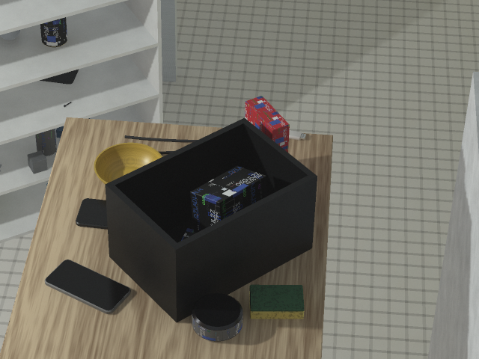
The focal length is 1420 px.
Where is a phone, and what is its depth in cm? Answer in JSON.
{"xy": [87, 286], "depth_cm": 243.9}
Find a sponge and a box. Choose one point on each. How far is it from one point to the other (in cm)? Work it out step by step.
Sponge: at (276, 301), depth ≈ 239.8 cm
Box: at (226, 196), depth ≈ 239.1 cm
Gap in the image plane ≈ 19.7 cm
Depth gap = 239.8 − 239.1 = 0.7 cm
Total distance = √(gap in the image plane² + depth gap²) = √(19.7² + 0.7²) = 19.7 cm
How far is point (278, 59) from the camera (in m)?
4.461
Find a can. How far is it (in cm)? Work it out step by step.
Position in the image: (217, 317)
Edges: (191, 317), (242, 317)
Apparent size = 242 − 191 = 51 px
Physical size ≈ 8.3 cm
Distance from the camera = focal length × physical size / apparent size = 1420 × 8.3 / 51 = 231.1 cm
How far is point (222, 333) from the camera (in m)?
2.344
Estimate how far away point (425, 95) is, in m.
4.336
